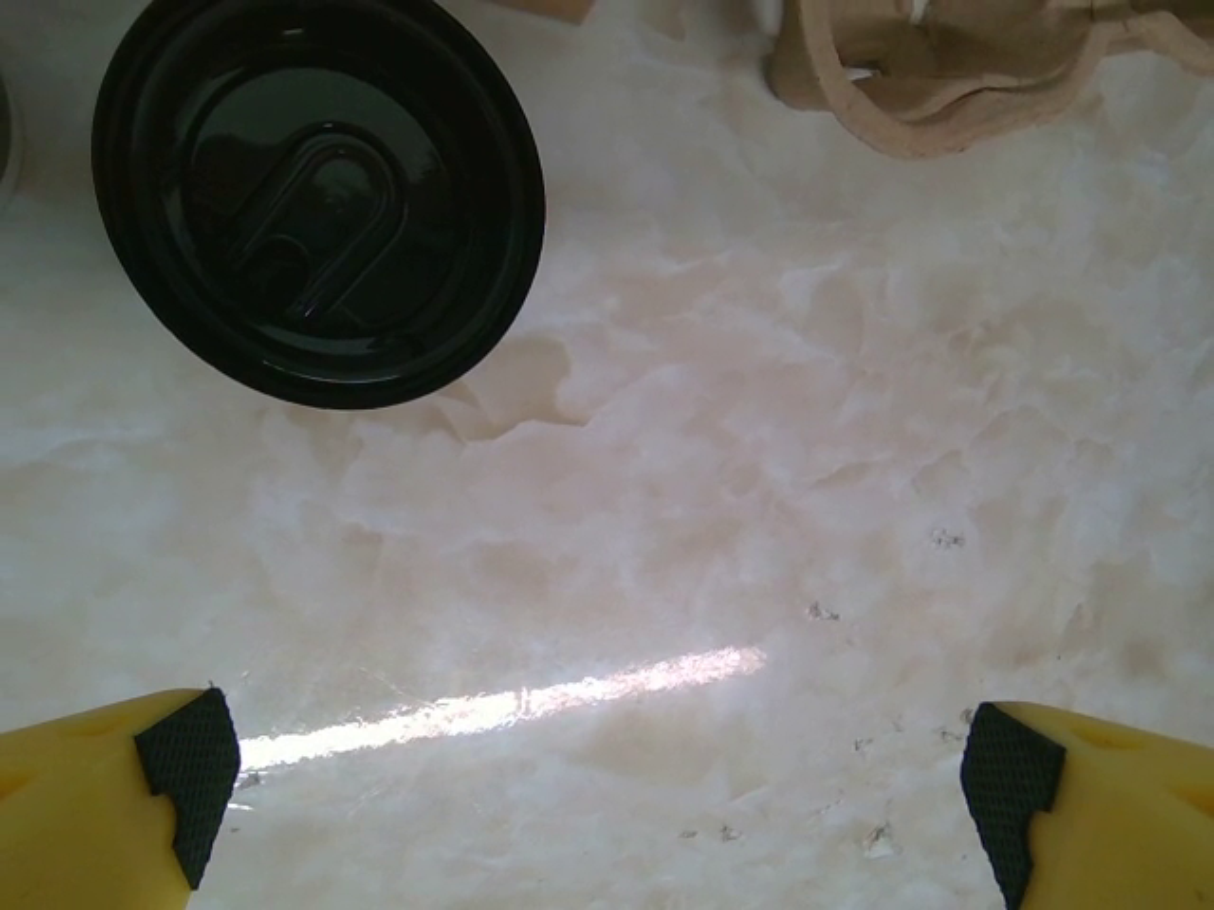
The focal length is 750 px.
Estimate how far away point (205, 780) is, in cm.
9.0
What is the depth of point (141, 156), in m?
0.136
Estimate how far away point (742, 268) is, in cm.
22.1
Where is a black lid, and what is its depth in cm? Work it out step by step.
Position in the image: (317, 179)
Opposite edges: (99, 203), (543, 203)
Size in the image = 543 − 99 = 444 px
Actual size ≈ 8.9 cm
Distance = focal length × actual size ÷ size in the image = 750 × 8.9 ÷ 444 = 15.0 cm
